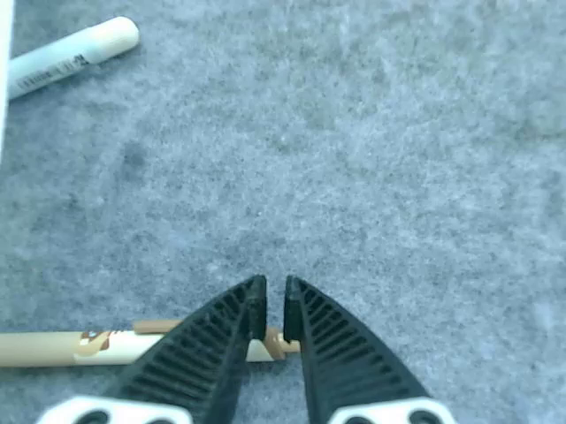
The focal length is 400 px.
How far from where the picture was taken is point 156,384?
81 mm

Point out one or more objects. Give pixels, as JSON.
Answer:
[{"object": "pencil", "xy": [61, 347]}, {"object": "white pen", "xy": [71, 52]}]
